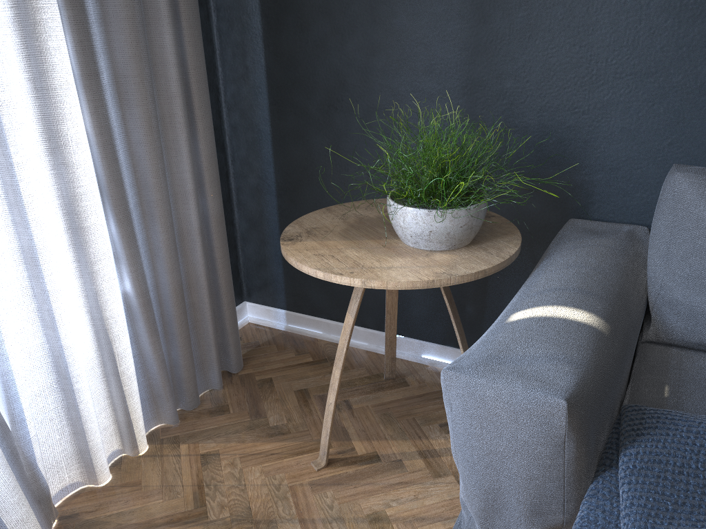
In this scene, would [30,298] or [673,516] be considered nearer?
[673,516]

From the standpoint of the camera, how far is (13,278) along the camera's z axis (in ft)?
4.39

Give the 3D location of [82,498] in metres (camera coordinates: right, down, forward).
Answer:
(-0.69, 0.57, 1.56)

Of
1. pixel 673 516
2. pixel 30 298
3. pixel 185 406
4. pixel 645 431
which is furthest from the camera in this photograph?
pixel 185 406

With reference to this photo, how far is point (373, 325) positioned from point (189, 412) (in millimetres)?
681

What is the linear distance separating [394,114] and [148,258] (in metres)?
0.82

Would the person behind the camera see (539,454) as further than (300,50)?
No

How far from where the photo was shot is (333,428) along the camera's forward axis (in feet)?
5.87

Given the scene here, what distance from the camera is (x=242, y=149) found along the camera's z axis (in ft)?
7.00

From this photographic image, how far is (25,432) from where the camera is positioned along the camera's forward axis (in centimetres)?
137

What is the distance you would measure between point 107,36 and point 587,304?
1236 mm

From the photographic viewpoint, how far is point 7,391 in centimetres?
132

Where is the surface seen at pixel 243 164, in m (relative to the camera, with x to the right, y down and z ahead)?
(-0.39, -0.39, 2.16)

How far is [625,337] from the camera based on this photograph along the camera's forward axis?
121cm

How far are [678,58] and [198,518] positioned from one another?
1589mm

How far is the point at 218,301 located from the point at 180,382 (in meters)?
0.28

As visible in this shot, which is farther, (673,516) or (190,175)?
(190,175)

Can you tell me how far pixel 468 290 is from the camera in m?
1.93

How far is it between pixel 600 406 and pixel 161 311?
1.22 meters

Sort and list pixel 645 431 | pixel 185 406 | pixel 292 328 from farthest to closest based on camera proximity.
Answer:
pixel 292 328 > pixel 185 406 > pixel 645 431

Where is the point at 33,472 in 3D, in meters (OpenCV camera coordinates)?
(-0.73, 0.45, 1.40)

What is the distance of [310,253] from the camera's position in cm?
142

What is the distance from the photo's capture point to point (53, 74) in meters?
1.29
